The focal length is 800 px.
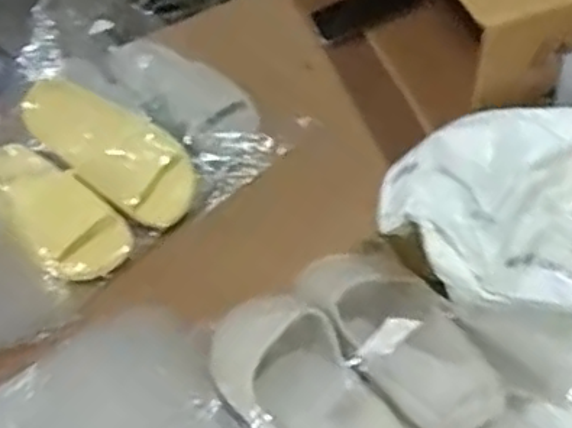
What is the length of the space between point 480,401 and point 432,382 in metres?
0.044

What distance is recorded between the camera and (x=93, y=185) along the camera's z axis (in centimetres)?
89.7

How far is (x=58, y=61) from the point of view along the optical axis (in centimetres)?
99.7

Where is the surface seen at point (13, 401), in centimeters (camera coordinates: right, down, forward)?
(-25.9, 17.7, 77.4)

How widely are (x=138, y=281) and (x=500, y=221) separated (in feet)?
1.290

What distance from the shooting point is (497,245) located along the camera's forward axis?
27.50 inches

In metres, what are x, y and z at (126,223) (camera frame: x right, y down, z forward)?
(-0.177, 0.009, 0.895)

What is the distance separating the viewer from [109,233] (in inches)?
35.19

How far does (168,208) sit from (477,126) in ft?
1.146

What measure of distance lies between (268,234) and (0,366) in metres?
0.333

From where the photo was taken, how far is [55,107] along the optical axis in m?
0.935

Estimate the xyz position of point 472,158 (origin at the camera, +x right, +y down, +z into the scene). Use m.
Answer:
(0.178, -0.054, 0.764)

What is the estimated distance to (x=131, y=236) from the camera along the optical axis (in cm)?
89.2

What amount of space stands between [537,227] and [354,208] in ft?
1.044

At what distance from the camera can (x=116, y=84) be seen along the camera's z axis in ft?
3.228

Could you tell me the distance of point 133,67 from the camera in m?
0.980

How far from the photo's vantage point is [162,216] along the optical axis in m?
0.900
